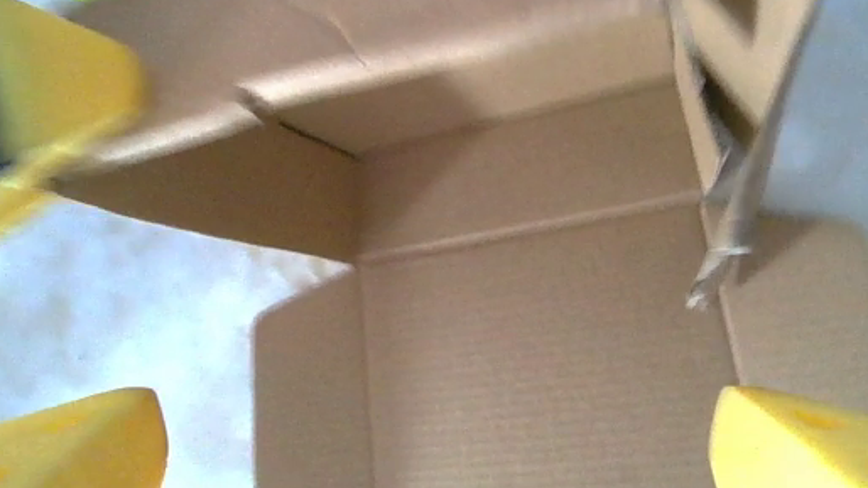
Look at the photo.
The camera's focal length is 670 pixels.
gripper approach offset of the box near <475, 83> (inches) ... 6.8
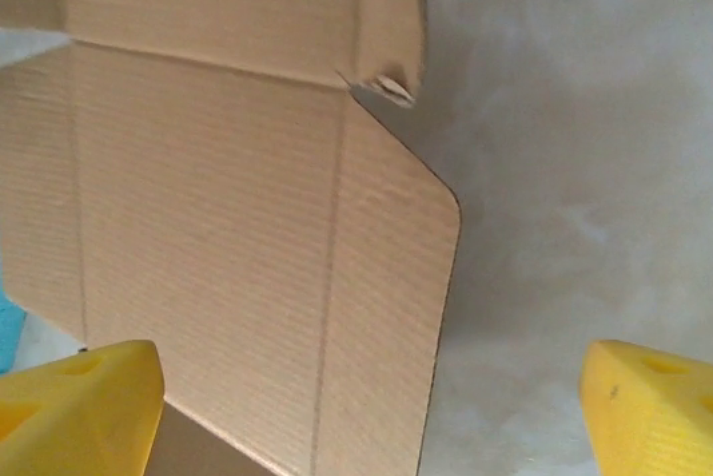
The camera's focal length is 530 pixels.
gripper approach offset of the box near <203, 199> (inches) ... 4.0
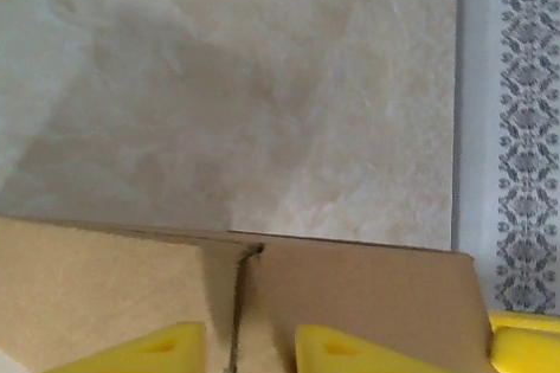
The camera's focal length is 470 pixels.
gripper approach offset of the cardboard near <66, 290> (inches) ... 1.6
